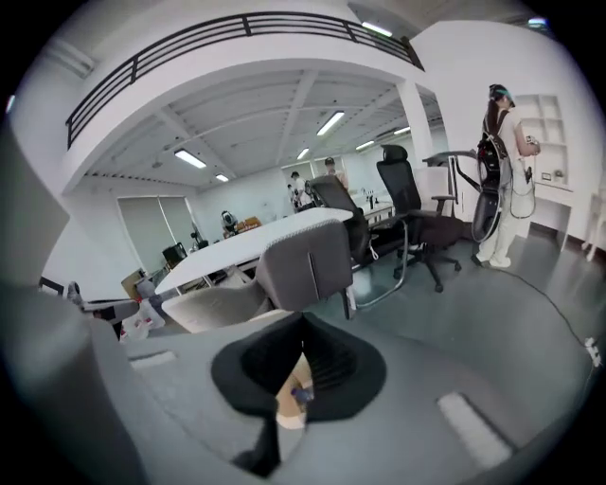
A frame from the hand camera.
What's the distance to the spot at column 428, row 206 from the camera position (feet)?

I'd estimate 4.0 feet.

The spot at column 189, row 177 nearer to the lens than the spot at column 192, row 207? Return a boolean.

true

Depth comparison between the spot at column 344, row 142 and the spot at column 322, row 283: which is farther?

That's the spot at column 344, row 142.

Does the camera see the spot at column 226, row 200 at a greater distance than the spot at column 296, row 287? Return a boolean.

true

